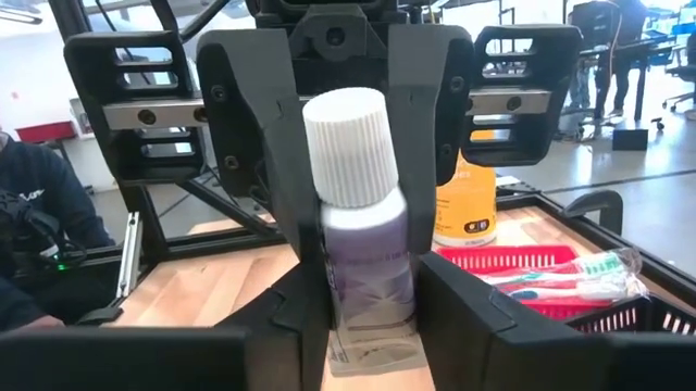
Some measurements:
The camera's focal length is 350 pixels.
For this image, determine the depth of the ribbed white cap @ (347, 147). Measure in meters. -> ~0.066 m
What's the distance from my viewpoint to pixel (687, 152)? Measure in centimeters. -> ~308.4 cm
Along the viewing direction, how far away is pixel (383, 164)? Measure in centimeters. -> ~7.0 cm
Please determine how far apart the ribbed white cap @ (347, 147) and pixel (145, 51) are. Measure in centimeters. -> ~11.3 cm
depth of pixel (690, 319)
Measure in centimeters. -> ~28.8 cm
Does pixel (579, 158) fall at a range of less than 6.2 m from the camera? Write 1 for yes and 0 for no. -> 1
